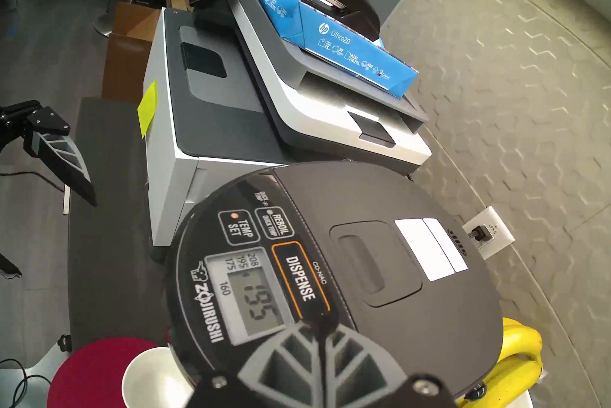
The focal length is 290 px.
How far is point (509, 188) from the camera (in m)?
0.480
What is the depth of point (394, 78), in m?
0.418
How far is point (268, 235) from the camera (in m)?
0.160
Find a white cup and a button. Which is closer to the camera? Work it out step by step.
White cup: pixel (158, 390), depth ≈ 29.1 cm
Button: pixel (237, 223), depth ≈ 15.7 cm
Comparison: 15.7 < 29.1
Answer: button
